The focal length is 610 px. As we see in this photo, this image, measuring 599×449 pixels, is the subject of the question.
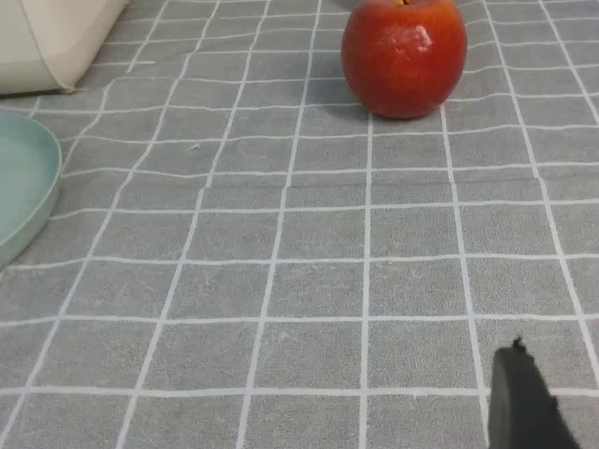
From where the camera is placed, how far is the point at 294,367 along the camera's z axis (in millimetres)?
267

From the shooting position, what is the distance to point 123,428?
255 mm

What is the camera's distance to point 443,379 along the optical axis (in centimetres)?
25.3

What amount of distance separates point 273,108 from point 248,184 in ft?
0.29

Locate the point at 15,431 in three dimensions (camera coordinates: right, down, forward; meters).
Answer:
(-0.117, 0.085, 0.261)

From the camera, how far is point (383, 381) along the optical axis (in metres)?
0.26

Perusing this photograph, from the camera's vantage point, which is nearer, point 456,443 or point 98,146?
point 456,443

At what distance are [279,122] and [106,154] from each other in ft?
0.38

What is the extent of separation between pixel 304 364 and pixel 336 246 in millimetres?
77

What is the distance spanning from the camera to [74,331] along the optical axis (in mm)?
299

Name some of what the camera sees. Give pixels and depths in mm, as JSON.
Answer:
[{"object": "bread machine", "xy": [10, 35], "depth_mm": 431}]

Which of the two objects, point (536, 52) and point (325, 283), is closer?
point (325, 283)

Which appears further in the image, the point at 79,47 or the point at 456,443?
the point at 79,47

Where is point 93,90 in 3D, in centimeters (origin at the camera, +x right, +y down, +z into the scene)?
(-15.6, -10.2, 48.6)

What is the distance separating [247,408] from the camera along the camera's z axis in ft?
0.84

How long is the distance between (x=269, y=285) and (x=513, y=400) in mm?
224

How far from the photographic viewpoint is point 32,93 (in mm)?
487

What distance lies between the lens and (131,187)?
0.38 m
